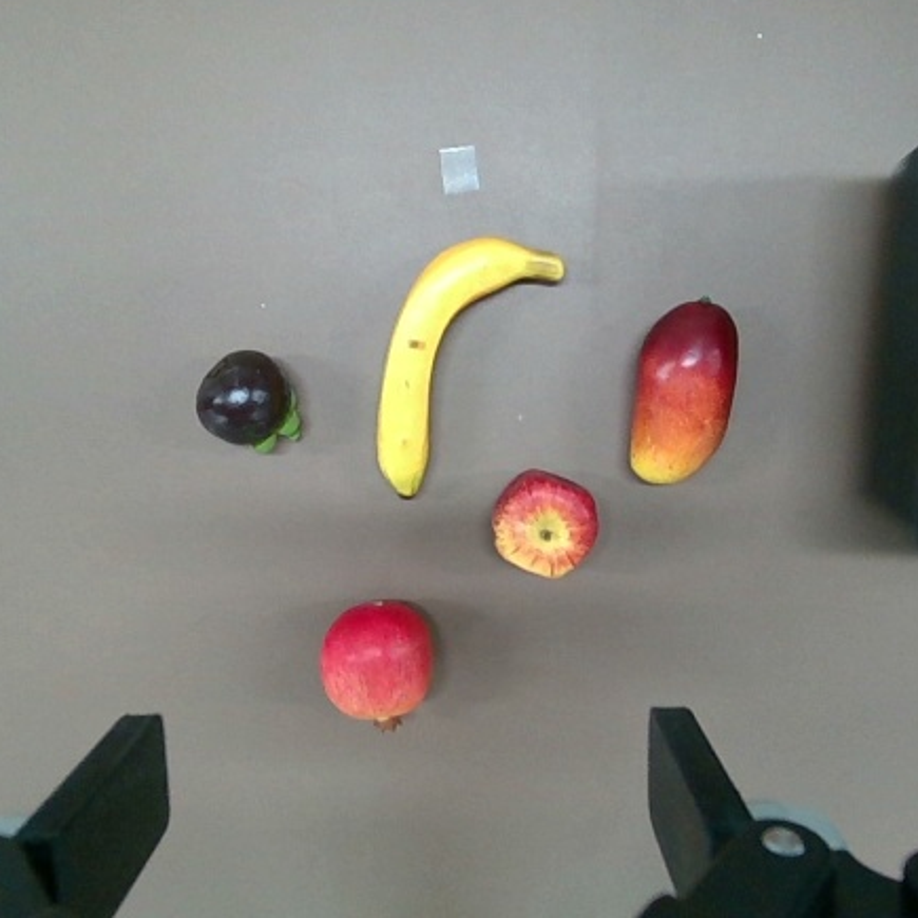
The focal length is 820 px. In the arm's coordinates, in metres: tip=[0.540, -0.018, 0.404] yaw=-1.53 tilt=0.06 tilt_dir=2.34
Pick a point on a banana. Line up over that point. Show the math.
Banana: pixel (427, 353)
Spot straight below the gripper: (476, 435)
Error right in the image ≈ -0.030 m
Error up in the image ≈ 0.058 m
Image right, in the arm's axes = (cos(yaw), sin(yaw)) = (cos(-1.53), sin(-1.53)) = (0.041, -0.999)
Image up, in the arm's axes = (-sin(yaw), cos(yaw)) = (0.999, 0.041)
Move = error right × image right + error up × image up = -0.030 × (0.041, -0.999) + 0.058 × (0.999, 0.041) = (0.057, 0.032) m
Target = tip + move = (0.540, -0.018) + (0.057, 0.032) = (0.597, 0.014) m
Distance to move = √(0.057² + 0.032²) = 0.065 m
Lined up to begin with (within 0.02 m)? 0.065 ≥ 0.02, so no
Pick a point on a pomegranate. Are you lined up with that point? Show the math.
Pomegranate: pixel (378, 661)
Spot straight below the gripper: (476, 435)
Error right in the image ≈ -0.064 m
Error up in the image ≈ -0.138 m
Image right, in the arm's axes = (cos(yaw), sin(yaw)) = (cos(-1.53), sin(-1.53)) = (0.041, -0.999)
Image up, in the arm's axes = (-sin(yaw), cos(yaw)) = (0.999, 0.041)
Move = error right × image right + error up × image up = -0.064 × (0.041, -0.999) + (-0.138) × (0.999, 0.041) = (-0.140, 0.058) m
Target = tip + move = (0.540, -0.018) + (-0.140, 0.058) = (0.400, 0.040) m
Distance to move = √((-0.140)² + 0.058²) = 0.152 m
Lined up (within 0.02 m)? 0.152 ≥ 0.02, so no
